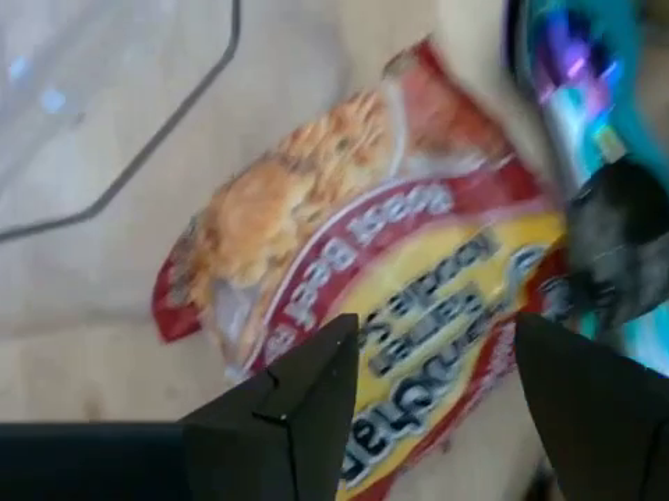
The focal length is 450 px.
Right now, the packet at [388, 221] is 4.0 cm from the gripper tips.
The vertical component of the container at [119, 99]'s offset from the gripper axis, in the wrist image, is 5.0 cm up.
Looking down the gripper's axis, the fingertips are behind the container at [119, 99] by 11.3 cm.
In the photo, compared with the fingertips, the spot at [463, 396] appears lower.
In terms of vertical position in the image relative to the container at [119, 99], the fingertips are further down.
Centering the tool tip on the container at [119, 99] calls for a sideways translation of 13.2 cm to the left.
